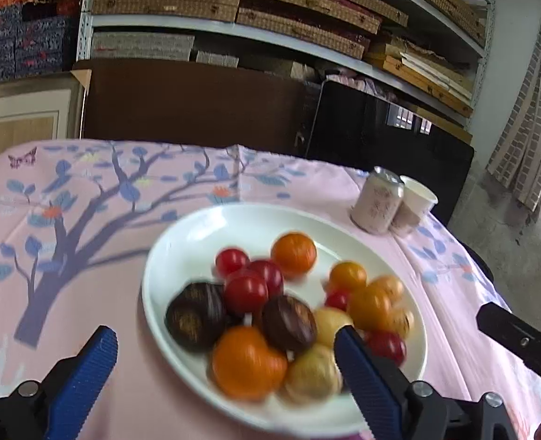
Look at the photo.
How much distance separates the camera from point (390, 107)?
Point (390, 107) sits about 107.3 centimeters away.
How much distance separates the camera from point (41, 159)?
Point (41, 159) sits about 35.9 centimeters away.
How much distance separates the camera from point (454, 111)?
Point (454, 111) sits about 127.3 centimeters away.
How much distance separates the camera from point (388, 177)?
Point (388, 177) sits about 41.1 centimeters away.
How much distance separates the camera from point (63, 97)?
Point (63, 97) sits about 77.8 centimeters away.
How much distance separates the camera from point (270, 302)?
Point (270, 302) sits about 17.1 centimeters away.
